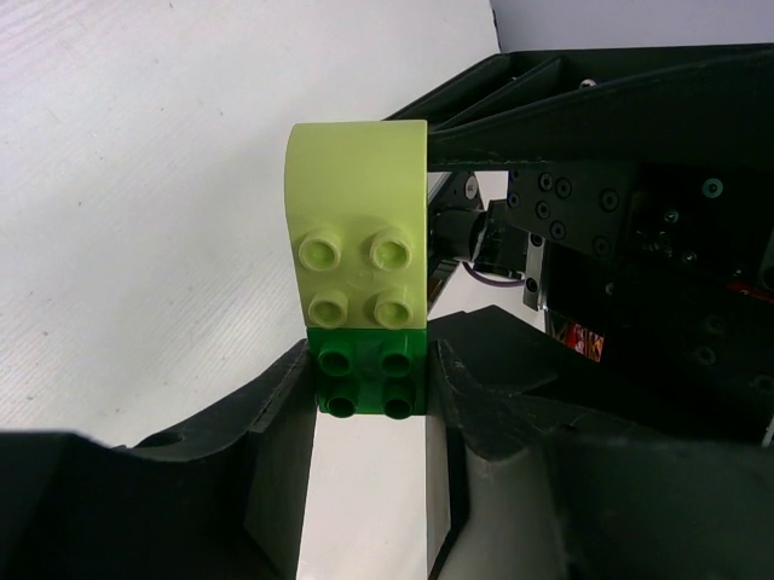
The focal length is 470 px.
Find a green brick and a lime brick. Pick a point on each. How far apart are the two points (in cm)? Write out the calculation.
Green brick: at (369, 371), depth ≈ 12.8 cm
Lime brick: at (356, 175), depth ≈ 10.3 cm
Difference across the image ≈ 4.7 cm
Depth difference = 12.8 − 10.3 = 2.5 cm
Distance = √(difference across the image² + depth difference²) = √(4.7² + 2.5²) = 5.3 cm
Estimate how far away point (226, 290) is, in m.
0.368
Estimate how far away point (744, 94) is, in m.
0.091
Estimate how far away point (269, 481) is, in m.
0.086
